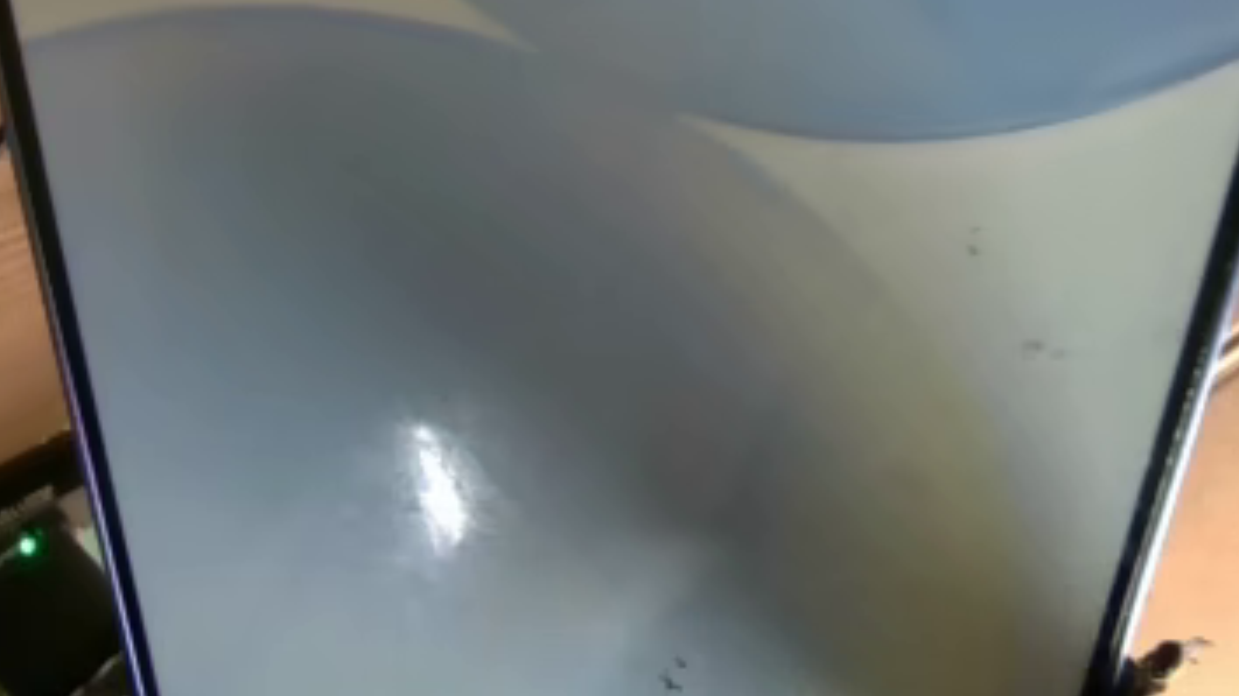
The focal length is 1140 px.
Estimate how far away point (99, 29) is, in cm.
6.7
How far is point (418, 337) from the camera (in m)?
0.07
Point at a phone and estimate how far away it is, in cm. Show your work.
Location: (631, 348)
Endpoints: (64, 346), (1216, 346)
Apparent size = 1216 - 64 = 1152 px
Physical size ≈ 7.5 cm
Depth = focal length × physical size / apparent size = 1140 × 7.5 / 1152 = 7.4 cm
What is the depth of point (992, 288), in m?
0.07
